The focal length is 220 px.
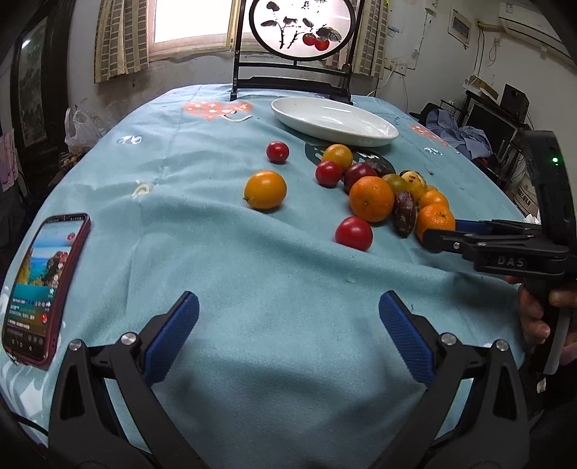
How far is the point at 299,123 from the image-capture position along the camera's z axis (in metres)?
0.31

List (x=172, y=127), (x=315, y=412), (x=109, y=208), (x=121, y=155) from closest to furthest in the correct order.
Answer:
(x=315, y=412) < (x=109, y=208) < (x=121, y=155) < (x=172, y=127)

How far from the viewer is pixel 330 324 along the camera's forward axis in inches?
4.97

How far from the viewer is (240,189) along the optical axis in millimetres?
223

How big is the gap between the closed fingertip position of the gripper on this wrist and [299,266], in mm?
30

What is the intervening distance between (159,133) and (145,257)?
0.867 ft

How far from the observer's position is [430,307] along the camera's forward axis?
13.6 centimetres

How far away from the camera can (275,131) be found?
335 mm

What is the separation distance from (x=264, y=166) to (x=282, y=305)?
0.595 ft

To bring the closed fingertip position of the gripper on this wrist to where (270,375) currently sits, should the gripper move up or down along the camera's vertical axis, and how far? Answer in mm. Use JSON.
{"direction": "down", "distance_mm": 41}

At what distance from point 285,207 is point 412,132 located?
0.50m

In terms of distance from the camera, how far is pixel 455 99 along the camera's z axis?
1.13m

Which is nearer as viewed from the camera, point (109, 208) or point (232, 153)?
point (109, 208)

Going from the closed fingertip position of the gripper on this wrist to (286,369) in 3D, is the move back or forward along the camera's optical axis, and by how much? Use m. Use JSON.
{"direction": "back", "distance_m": 0.031}

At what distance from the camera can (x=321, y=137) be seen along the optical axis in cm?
32.6

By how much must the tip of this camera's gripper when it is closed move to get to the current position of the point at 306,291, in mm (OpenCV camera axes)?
(12, 7, 15)

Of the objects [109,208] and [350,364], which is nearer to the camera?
[350,364]

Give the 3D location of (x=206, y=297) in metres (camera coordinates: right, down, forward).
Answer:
(-0.054, 0.045, 0.133)

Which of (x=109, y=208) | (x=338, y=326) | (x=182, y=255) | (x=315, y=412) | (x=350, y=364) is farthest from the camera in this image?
(x=109, y=208)

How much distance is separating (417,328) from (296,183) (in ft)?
0.65

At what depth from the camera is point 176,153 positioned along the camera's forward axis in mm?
263

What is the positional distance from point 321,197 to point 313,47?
555 millimetres

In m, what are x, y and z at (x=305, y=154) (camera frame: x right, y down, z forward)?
(0.024, -0.105, 0.301)

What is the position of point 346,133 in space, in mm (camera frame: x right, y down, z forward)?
(85, -140, 298)

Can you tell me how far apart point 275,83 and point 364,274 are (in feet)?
2.03

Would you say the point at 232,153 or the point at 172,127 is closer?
the point at 232,153

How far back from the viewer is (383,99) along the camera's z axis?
3.878ft
